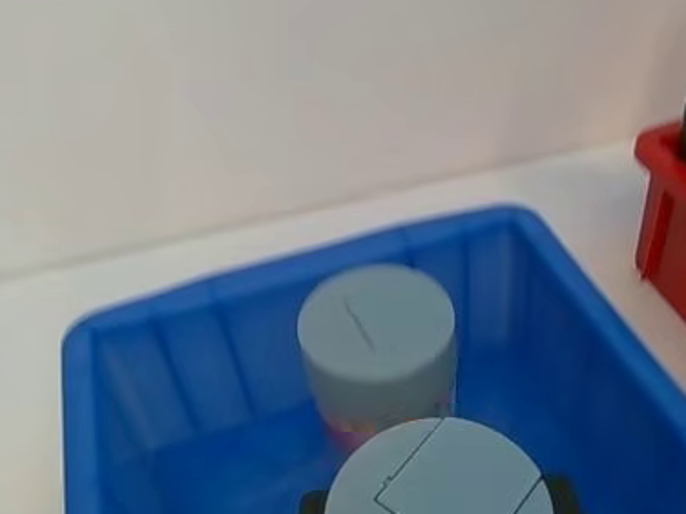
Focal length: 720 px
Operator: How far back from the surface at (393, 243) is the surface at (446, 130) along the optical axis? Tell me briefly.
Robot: by 12.6 centimetres
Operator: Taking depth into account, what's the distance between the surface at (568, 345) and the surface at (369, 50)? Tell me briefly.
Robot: 18.2 centimetres or so.
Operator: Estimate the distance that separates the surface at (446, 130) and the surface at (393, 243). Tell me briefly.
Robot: That's roughly 14.7 centimetres.
